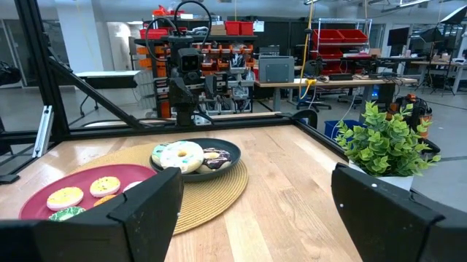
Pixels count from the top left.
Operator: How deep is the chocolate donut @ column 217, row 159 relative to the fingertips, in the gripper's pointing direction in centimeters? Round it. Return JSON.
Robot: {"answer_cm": 33}
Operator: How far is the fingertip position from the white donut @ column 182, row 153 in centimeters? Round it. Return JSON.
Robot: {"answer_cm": 38}
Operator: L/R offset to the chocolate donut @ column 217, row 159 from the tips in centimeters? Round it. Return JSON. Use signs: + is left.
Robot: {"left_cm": 5}
